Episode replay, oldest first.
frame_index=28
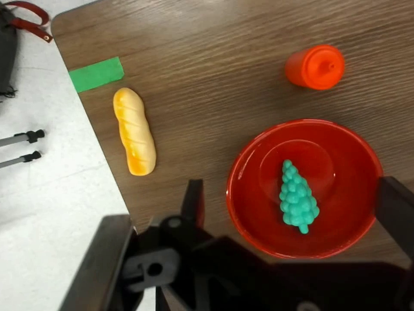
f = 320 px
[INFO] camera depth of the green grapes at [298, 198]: 14 in
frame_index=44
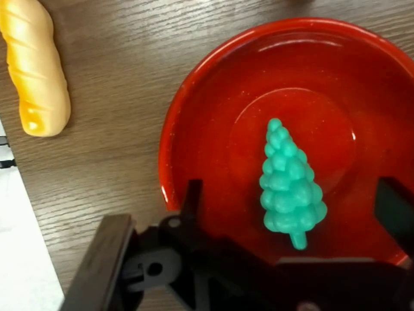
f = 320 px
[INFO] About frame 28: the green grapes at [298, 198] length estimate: 4 in
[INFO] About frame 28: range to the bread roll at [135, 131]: 14 in
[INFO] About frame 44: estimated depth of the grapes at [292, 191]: 8 in
